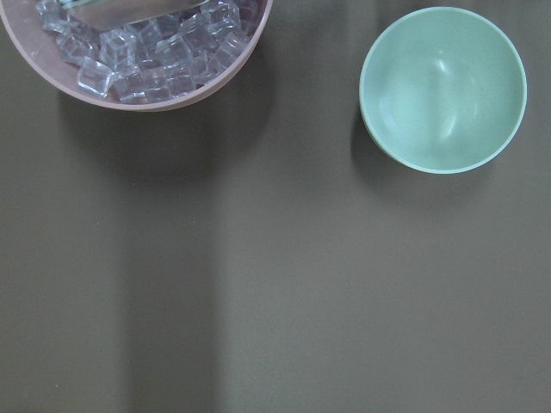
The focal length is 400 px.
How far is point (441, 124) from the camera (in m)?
0.366
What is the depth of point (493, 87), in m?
0.340
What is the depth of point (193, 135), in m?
0.370
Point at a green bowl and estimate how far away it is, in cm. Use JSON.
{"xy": [442, 81], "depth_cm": 36.4}
